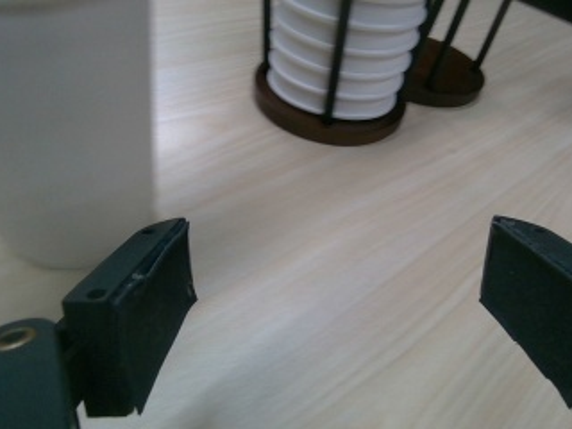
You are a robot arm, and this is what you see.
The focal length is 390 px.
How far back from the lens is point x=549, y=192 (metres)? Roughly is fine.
0.24 metres
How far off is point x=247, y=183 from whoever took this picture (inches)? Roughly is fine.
8 inches
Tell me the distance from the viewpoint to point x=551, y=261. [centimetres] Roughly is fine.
6 centimetres
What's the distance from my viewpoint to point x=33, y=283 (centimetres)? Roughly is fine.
15 centimetres
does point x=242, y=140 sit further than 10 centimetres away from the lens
yep
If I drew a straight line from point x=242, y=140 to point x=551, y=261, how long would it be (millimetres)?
190 millimetres
